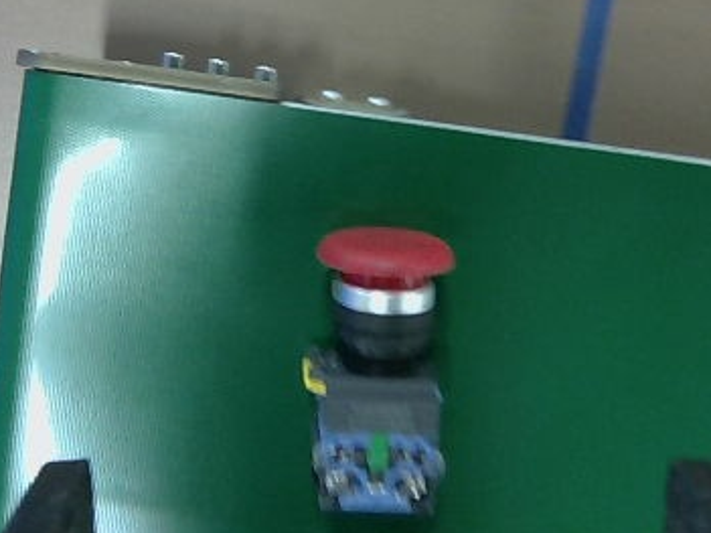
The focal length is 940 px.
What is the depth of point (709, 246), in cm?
29.4
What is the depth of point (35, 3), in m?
0.35
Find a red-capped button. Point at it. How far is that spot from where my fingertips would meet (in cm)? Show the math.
Where the fingertips would meet: at (388, 478), depth ≈ 16.0 cm
Red-capped button: at (379, 258), depth ≈ 27.9 cm
Ahead = object depth − fingertip depth = 27.9 − 16.0 = 11.9 cm
Right of the fingertips ≈ 0.7 cm
Down from the fingertips ≈ -2.3 cm
Straight-line distance = √(ahead² + right² + down²) = √(11.9² + 0.7² + (-2.3)²) = 12.1 cm
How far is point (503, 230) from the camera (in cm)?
29.1
